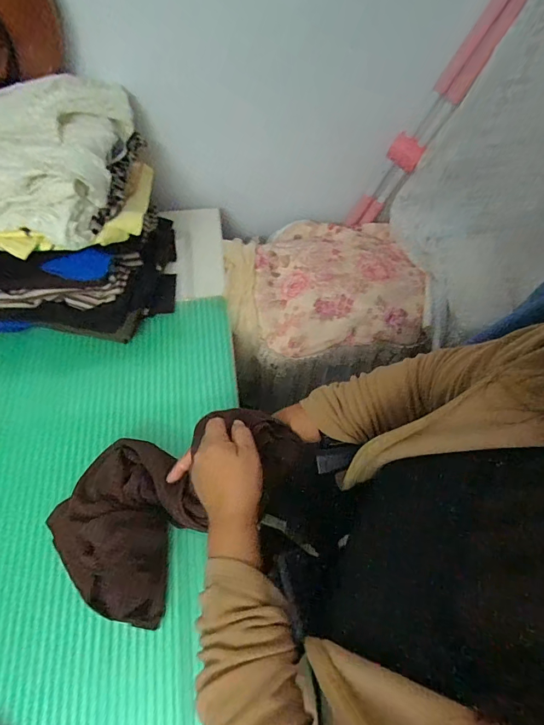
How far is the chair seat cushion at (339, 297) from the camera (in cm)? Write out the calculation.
Edge pixels: (254, 290), (426, 290)
True span: about 34.4 cm
Apparent span = 426 - 254 = 172 px
Focal length: about 390 px
Depth = focal length * true span / apparent span = 390 * 34.4 / 172 = 78.0 cm
